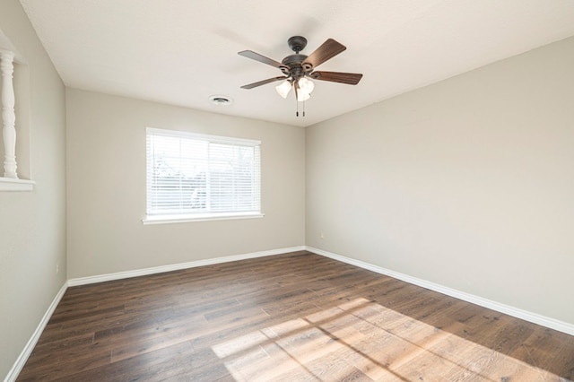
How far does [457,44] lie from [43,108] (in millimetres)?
3809

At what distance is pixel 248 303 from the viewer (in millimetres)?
2746

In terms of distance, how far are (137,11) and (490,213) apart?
365cm

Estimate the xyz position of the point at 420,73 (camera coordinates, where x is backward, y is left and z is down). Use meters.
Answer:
(-2.82, -1.48, -1.31)

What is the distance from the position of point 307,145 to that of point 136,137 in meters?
2.98

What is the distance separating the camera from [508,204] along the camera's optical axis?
8.24 feet

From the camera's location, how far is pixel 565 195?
86.1 inches

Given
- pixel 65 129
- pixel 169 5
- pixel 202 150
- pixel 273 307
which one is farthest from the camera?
pixel 202 150

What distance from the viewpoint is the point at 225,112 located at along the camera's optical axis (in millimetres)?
4203

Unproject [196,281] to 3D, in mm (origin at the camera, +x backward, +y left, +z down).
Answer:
(-3404, 1212, 1212)

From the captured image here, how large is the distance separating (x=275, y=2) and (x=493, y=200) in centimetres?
275

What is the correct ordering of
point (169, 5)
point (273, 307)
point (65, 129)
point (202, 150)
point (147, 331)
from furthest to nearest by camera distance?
point (202, 150)
point (65, 129)
point (273, 307)
point (147, 331)
point (169, 5)

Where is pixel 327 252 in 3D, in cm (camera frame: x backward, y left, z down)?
(-467, -75, 113)

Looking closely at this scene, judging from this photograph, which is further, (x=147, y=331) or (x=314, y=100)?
(x=314, y=100)

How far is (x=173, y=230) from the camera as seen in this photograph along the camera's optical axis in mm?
3861

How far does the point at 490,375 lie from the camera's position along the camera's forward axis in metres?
1.68

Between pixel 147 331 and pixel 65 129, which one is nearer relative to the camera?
pixel 147 331

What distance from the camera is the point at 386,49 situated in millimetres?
2369

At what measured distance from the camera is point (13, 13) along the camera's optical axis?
168cm

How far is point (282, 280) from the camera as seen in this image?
345cm

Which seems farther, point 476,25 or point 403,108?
point 403,108

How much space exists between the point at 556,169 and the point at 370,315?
2.11m

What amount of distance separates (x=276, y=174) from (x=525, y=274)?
3652mm
